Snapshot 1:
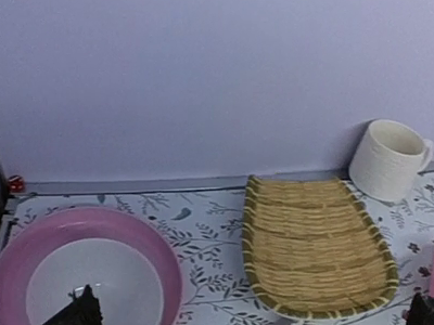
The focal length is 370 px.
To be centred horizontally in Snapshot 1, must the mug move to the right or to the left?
left
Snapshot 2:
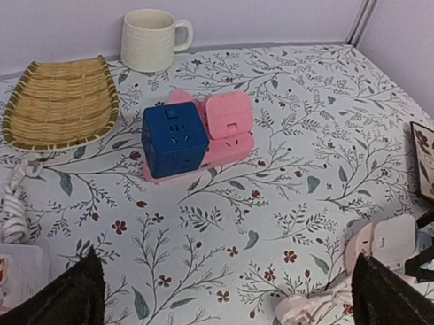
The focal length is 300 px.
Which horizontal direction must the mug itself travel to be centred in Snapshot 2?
right
